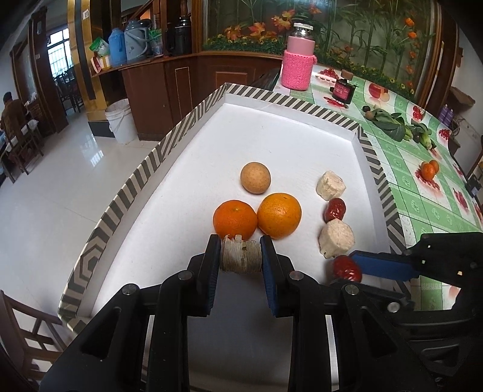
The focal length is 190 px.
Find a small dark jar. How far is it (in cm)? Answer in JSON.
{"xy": [342, 89], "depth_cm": 36.9}
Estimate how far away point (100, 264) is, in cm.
9.3
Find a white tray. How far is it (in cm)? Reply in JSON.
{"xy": [289, 127], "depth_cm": 24.8}
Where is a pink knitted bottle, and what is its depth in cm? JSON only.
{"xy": [297, 61], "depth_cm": 34.2}
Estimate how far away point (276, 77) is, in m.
0.46
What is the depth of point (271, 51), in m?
0.95
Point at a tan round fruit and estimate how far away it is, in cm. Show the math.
Pixel: (255, 177)
Edges: (255, 162), (255, 194)
Span in the image = 194 − 162 = 32 px
Physical span ≈ 2.7 cm
Distance from the camera = focal length × physical span / span in the image = 190 × 2.7 / 32 = 16.0 cm
